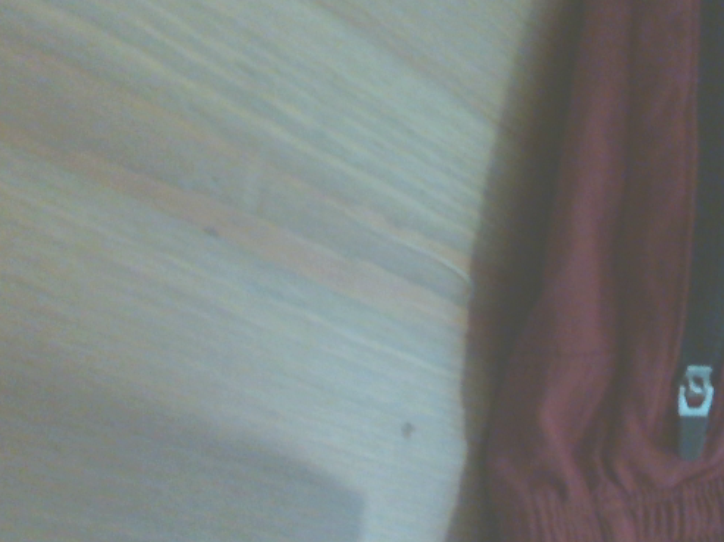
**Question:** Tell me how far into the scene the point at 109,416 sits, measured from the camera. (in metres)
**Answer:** 0.141 metres

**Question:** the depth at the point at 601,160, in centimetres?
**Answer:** 18.7 centimetres

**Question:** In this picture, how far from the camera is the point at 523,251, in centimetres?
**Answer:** 19.6 centimetres

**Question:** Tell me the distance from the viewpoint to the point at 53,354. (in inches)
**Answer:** 5.4 inches

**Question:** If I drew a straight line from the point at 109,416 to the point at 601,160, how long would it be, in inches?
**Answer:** 4.4 inches

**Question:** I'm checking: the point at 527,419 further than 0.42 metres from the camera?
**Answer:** no

